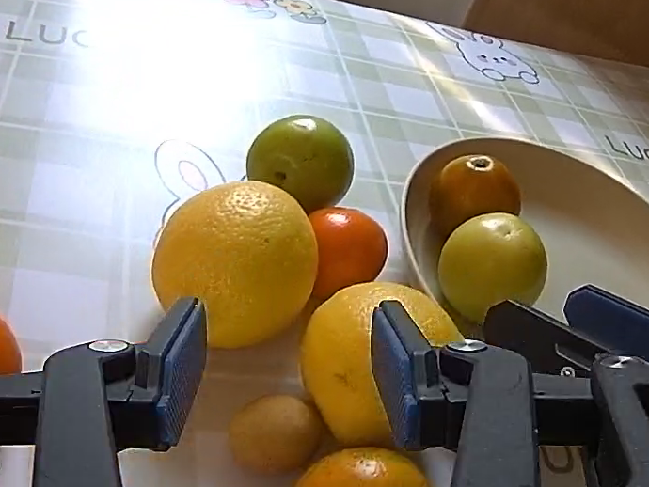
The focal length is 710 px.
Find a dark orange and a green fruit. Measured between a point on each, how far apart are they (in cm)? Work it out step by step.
Dark orange: pixel (477, 192), depth ≈ 30.0 cm
Green fruit: pixel (299, 162), depth ≈ 28.2 cm
Difference across the image ≈ 7.9 cm
Depth difference = 30.0 − 28.2 = 1.8 cm
Distance = √(difference across the image² + depth difference²) = √(7.9² + 1.8²) = 8.1 cm
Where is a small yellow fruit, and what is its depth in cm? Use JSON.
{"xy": [276, 431], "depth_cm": 19.6}
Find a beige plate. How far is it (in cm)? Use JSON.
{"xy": [627, 237], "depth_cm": 35.1}
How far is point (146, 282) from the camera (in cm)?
25.3
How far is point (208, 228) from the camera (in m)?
0.216
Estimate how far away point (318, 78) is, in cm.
40.9
